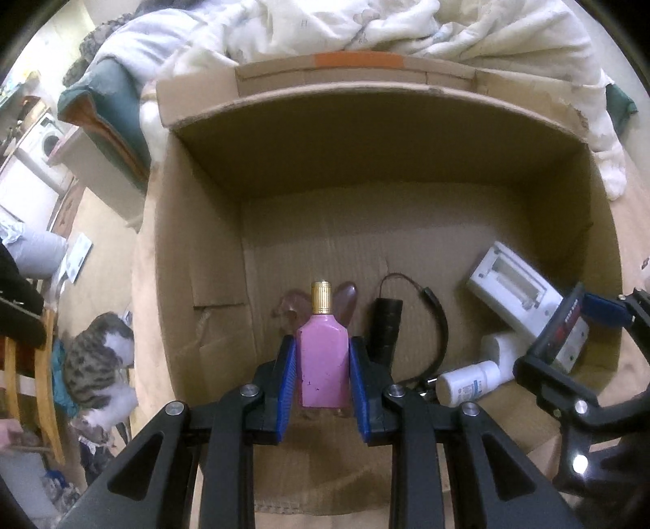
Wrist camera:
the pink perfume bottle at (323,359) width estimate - 0.02 m
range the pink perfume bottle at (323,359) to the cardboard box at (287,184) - 0.12 m
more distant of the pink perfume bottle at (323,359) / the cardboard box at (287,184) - the cardboard box
